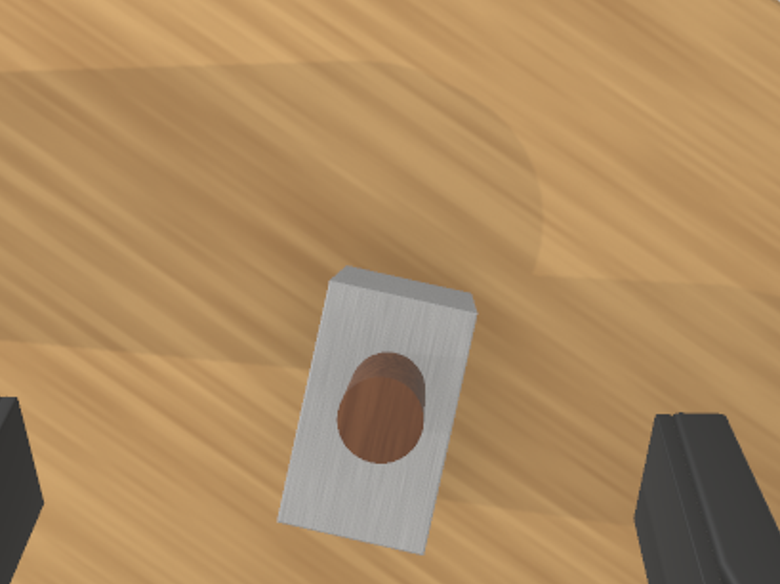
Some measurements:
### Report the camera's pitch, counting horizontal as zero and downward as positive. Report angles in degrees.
83

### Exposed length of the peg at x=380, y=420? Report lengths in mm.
34

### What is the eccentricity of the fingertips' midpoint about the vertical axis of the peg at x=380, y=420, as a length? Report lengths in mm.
15

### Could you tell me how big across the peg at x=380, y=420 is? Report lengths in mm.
21

